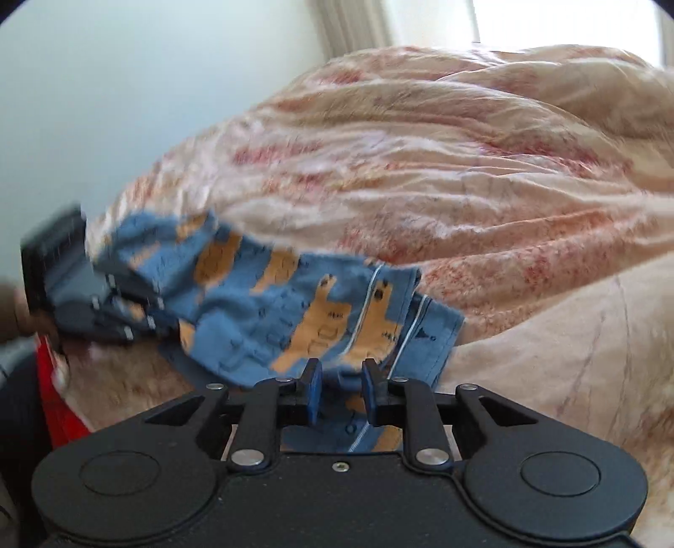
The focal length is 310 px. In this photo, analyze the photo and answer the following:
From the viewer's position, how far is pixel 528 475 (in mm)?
45

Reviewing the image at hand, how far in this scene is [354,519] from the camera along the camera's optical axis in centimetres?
4.1

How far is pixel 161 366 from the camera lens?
27.4cm

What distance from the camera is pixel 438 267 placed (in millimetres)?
242

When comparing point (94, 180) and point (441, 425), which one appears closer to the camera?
point (441, 425)

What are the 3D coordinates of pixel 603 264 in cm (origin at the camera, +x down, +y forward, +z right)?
(-1.8, 16.4, 18.4)

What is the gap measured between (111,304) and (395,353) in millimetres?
254

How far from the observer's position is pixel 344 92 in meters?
0.669

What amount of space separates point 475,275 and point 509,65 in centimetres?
58.0

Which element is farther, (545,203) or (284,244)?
(284,244)

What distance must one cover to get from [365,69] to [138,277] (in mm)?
1068

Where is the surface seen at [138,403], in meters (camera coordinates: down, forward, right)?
(0.112, 0.253, -0.201)

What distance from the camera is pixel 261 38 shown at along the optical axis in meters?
1.766

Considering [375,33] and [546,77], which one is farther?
[375,33]

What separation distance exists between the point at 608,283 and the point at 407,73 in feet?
3.045

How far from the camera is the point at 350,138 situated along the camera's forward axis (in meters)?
0.526

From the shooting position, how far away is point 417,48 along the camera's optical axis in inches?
36.15
